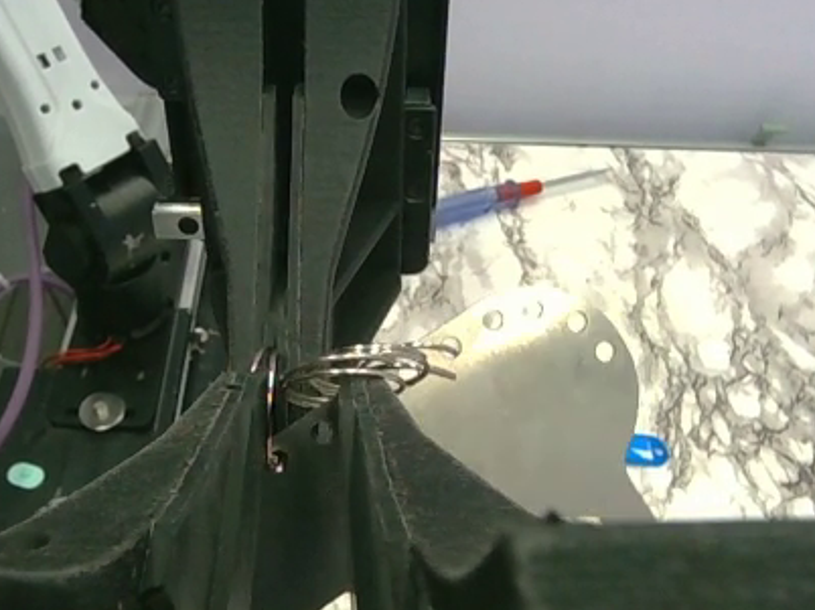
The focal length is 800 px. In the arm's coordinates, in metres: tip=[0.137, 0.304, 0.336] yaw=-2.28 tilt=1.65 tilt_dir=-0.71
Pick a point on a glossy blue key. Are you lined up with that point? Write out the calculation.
Glossy blue key: at (647, 452)
Where the gripper would land, going straight down: (301, 403)
Offset right in the image ≈ 0.225 m
Offset up in the image ≈ 0.191 m, ignoring height (the point only appears below the landing spot because of the viewpoint)
Image right, in the arm's axes = (cos(yaw), sin(yaw)) = (cos(-2.28), sin(-2.28)) = (-0.651, -0.759)
Image up, in the arm's axes = (-sin(yaw), cos(yaw)) = (0.759, -0.651)
Move = offset right × image right + offset up × image up = 0.225 × (-0.651, -0.759) + 0.191 × (0.759, -0.651) = (-0.002, -0.295) m
Target = tip + move = (0.137, 0.304) + (-0.002, -0.295) = (0.135, 0.009) m
Length of the move = √((-0.002)² + (-0.295)²) = 0.295 m
Lined up (within 0.02 m)? 0.295 ≥ 0.02, so no
